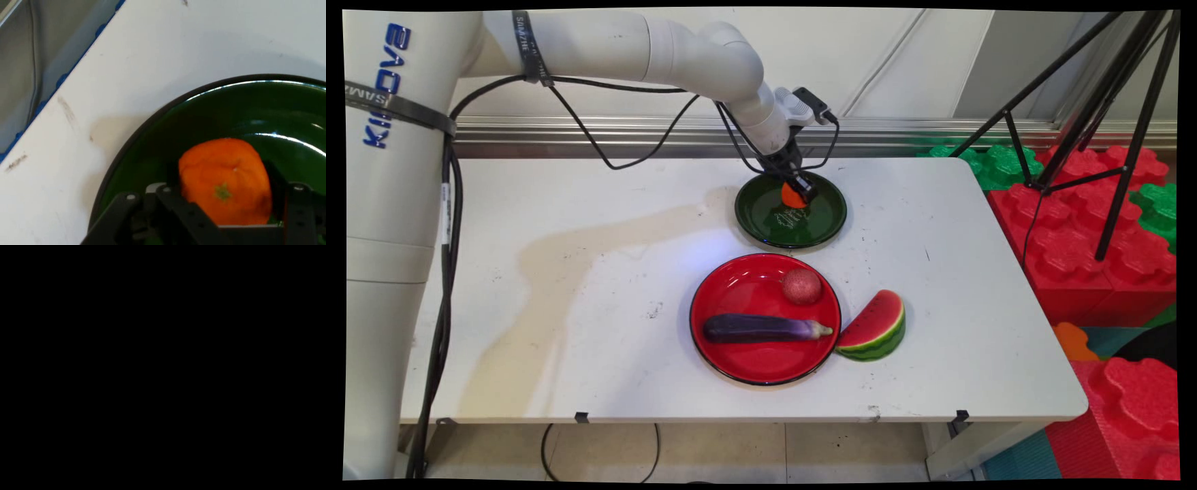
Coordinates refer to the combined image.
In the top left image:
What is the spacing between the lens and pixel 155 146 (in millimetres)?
207

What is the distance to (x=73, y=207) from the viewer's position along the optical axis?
0.23 metres

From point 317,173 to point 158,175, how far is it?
0.11m

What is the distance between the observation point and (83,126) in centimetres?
23.6

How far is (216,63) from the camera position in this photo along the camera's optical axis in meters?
0.24

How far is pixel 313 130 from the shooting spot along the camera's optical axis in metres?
0.21

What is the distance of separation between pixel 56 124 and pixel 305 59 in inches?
7.64

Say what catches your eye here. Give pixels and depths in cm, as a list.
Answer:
- green plate (152, 143): 20.6 cm

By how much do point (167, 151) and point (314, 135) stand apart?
0.331 ft

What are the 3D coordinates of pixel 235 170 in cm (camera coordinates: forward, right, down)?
(15.9, 3.7, 2.5)

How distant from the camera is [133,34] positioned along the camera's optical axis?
24.8cm

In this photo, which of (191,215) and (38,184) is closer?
(191,215)

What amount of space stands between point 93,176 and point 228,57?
0.444ft

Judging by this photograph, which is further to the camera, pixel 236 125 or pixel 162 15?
pixel 162 15

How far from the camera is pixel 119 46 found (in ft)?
0.81

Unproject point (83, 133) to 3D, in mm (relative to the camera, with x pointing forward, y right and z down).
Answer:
(235, -61, 9)

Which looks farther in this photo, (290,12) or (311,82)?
(290,12)

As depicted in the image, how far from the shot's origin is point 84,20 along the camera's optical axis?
56.2 centimetres
